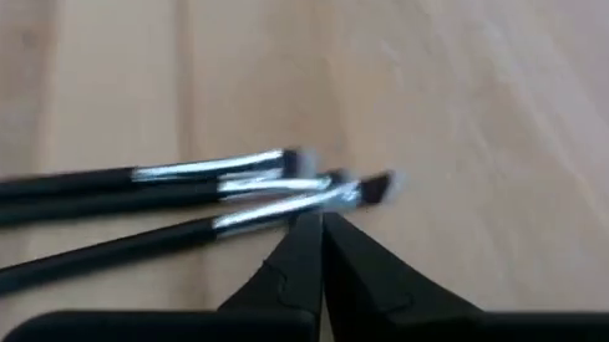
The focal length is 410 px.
To aim at the brush near (353, 194), where should the TCP go, across and up or down? Round it. Reply in plain English. -> Depth aside, aligning with the brush near (353, 194) needs a move of 1 centimetre to the right and 1 centimetre up.
Give the along-axis distance from the fingertip plane to the brush near (353, 194). Round it. Reply in plain English. -> The remaining forward travel before the fingers are even with the brush near (353, 194) is 1 centimetre.
